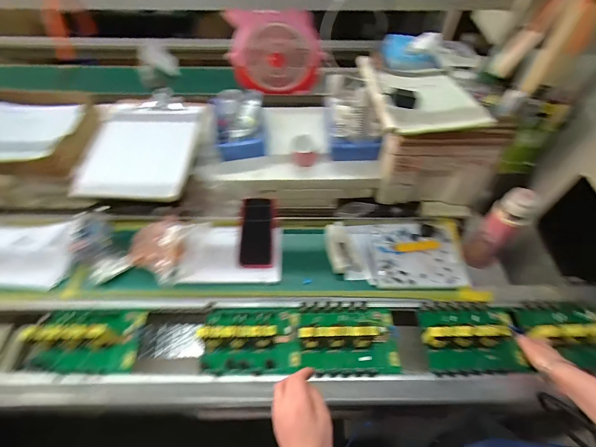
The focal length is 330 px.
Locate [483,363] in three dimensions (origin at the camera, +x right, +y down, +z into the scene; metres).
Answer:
(0.341, 0.258, 0.616)

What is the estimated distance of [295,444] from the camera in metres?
0.405

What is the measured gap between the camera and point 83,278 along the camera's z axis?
675mm

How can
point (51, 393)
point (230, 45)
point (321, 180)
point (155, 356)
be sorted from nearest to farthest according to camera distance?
point (51, 393) → point (155, 356) → point (321, 180) → point (230, 45)

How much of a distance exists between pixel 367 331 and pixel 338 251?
0.180 meters

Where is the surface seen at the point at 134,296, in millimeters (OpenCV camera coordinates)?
(-323, 145, 662)

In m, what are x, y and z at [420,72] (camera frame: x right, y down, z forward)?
(0.280, -0.344, 0.765)

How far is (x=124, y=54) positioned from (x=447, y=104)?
1.001 m

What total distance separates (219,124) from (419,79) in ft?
1.580

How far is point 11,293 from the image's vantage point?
2.169 ft

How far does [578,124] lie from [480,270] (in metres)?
0.367

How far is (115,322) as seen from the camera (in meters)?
0.632

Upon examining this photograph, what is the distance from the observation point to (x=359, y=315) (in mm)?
662

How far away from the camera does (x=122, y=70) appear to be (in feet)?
3.362

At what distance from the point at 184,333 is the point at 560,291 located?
2.590ft

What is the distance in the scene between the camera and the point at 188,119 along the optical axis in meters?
0.771

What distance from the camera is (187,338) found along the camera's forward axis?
2.362ft

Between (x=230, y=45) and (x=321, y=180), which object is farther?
(x=230, y=45)

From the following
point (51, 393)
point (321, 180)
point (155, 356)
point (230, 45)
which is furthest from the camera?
point (230, 45)

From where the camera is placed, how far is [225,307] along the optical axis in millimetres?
659

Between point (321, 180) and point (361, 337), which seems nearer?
point (361, 337)

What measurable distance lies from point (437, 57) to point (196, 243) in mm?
686
